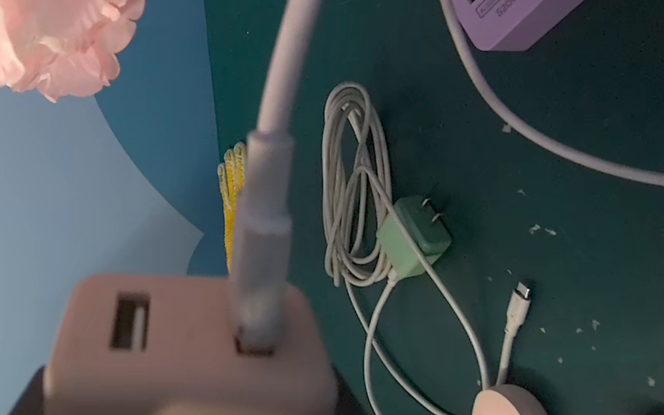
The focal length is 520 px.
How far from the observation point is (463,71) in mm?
403

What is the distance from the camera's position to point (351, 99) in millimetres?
482

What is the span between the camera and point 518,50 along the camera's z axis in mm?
362

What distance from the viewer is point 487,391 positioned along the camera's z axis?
1.323ft

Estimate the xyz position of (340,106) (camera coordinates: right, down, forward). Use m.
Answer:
(0.006, -0.084, 0.476)

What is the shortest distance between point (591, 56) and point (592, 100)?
2.3cm

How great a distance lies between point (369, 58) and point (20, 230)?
1.792 ft

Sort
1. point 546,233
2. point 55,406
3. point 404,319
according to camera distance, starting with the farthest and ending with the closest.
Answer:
1. point 404,319
2. point 546,233
3. point 55,406

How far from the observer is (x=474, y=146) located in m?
0.407

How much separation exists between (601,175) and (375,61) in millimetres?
191

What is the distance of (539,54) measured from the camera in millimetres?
359

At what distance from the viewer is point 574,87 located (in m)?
0.347

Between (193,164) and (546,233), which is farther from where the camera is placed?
(193,164)

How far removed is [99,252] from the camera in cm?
75.9

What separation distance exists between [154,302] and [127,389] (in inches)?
0.59

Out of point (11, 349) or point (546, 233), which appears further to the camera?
point (11, 349)

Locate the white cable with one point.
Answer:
(282, 52)

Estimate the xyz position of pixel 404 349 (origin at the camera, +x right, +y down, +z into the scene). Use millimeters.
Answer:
(51, 104, 496)
